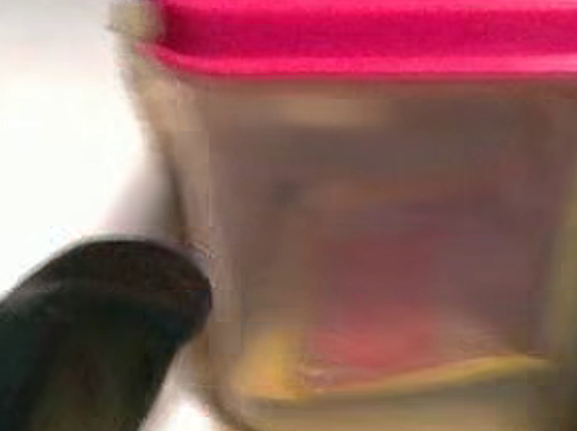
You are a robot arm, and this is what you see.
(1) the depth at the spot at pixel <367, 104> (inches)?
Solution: 3.8 in
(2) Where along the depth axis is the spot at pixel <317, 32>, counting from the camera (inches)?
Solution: 3.6 in
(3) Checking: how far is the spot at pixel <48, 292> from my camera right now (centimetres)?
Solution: 8.2 cm
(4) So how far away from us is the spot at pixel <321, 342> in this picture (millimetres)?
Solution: 119 mm
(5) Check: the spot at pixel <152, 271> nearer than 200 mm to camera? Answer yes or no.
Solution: Yes
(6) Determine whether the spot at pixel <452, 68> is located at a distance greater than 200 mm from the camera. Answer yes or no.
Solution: No
